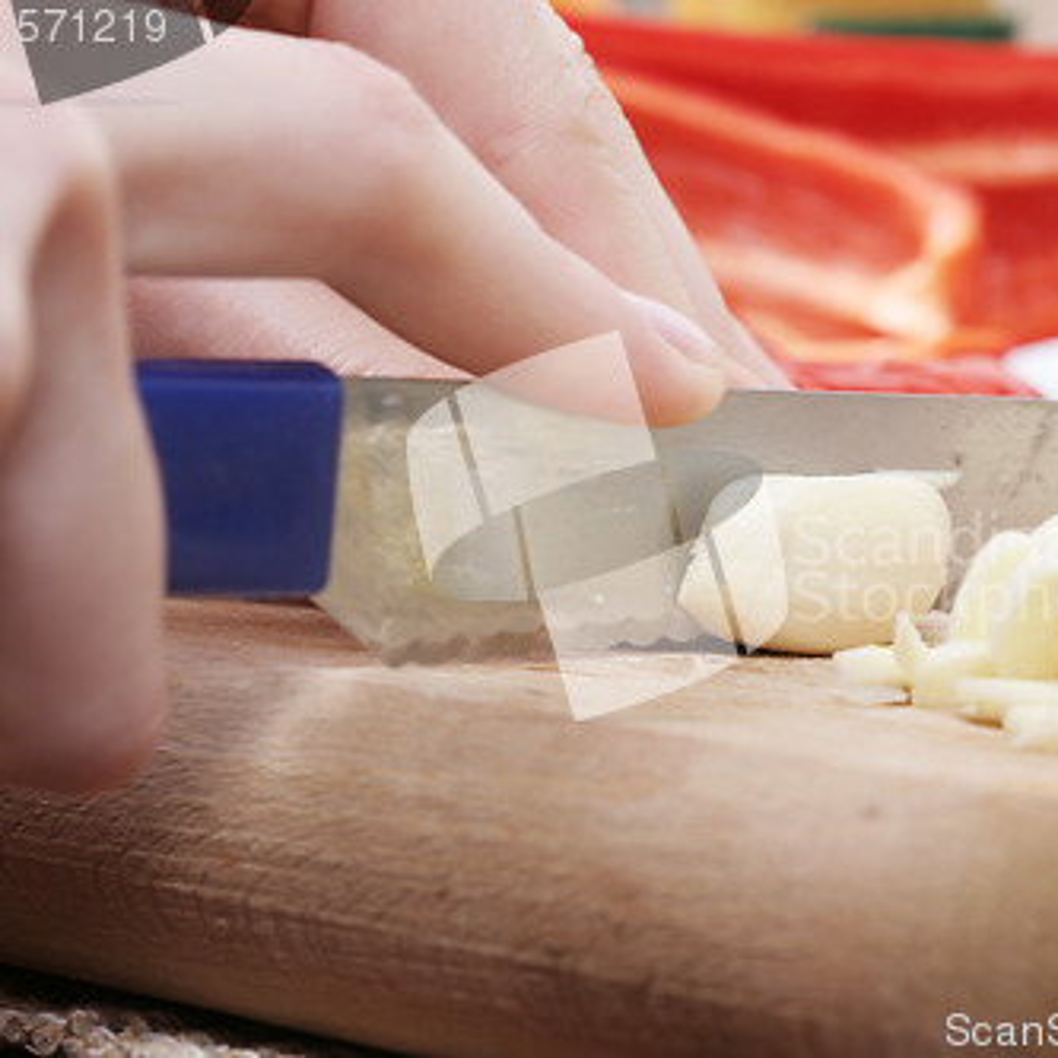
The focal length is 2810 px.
What gripper opening do I need for the blue knife handle @ (246, 471)?
~22 mm
